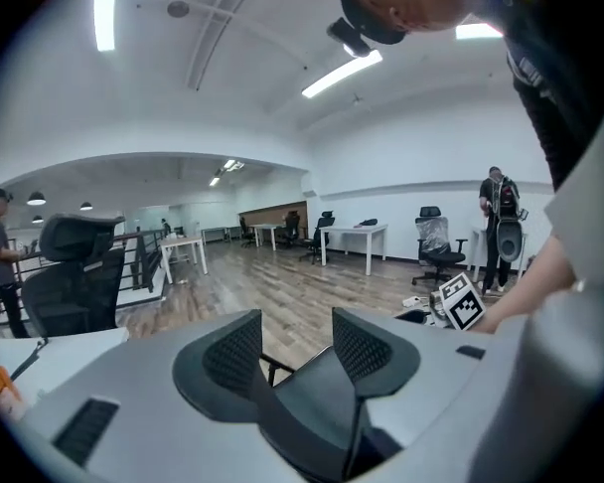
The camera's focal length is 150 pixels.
* **the surface at (415,271) camera depth:** 7.1 ft
* **the surface at (168,202) distance to camera:** 14.9 ft
* **shallower of the surface at (404,344) and the surface at (313,339):** The surface at (404,344)
* **distance camera to the surface at (403,158):** 7.2 ft
